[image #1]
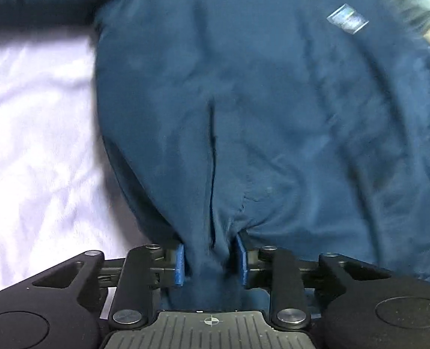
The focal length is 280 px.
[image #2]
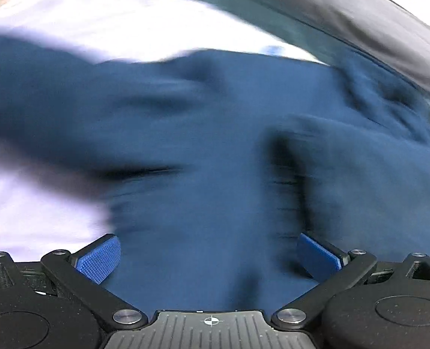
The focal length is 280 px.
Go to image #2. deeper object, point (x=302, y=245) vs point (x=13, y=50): Point (x=13, y=50).
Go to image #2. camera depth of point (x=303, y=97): 30.3 cm.
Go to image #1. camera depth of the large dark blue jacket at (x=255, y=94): 26.2 cm.
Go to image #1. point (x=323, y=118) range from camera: 27.9 cm.
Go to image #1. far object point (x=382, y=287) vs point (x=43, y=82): Point (x=43, y=82).
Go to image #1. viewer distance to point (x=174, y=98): 23.2 cm.
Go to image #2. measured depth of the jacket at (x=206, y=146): 21.3 cm.
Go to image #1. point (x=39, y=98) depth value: 22.4 cm.
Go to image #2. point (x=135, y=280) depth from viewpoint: 16.8 cm.
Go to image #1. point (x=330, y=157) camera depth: 26.4 cm.
